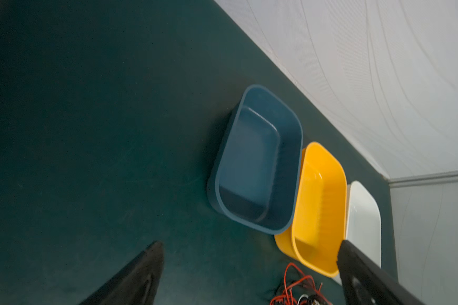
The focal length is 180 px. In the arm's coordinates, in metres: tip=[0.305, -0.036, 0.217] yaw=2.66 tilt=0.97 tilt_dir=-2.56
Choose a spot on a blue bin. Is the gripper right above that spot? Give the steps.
Blue bin: at (253, 180)
Where the gripper would land: (166, 232)
Offset right in the picture ≈ 0.151 m
Offset up in the picture ≈ 0.088 m
Picture right, in the arm's axes = (cos(yaw), sin(yaw)) = (cos(2.66), sin(2.66)) = (-0.886, 0.463)
Picture up, in the arm's axes = (-sin(yaw), cos(yaw)) = (-0.463, -0.886)
Move = offset right * picture right + offset up * picture up = 0.151 * (-0.886, 0.463) + 0.088 * (-0.463, -0.886) = (-0.175, -0.008) m
New position = tip + move = (0.305, -0.036) + (-0.175, -0.008) = (0.130, -0.044) m
Length of the move = sqrt((-0.175)^2 + (-0.008)^2) = 0.175 m
Lined up (within 0.02 m)? 0.175 >= 0.02, so no
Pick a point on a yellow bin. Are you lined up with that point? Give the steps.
Yellow bin: at (311, 240)
Where the gripper would land: (166, 232)
Offset right in the picture ≈ 0.323 m
Offset up in the picture ≈ -0.028 m
Picture right, in the arm's axes = (cos(yaw), sin(yaw)) = (cos(2.66), sin(2.66)) = (-0.886, 0.463)
Picture up, in the arm's axes = (-sin(yaw), cos(yaw)) = (-0.463, -0.886)
Move = offset right * picture right + offset up * picture up = 0.323 * (-0.886, 0.463) + (-0.028) * (-0.463, -0.886) = (-0.273, 0.174) m
New position = tip + move = (0.305, -0.036) + (-0.273, 0.174) = (0.032, 0.138) m
Length of the move = sqrt((-0.273)^2 + 0.174^2) = 0.324 m
Lined up (within 0.02 m)? 0.324 >= 0.02, so no
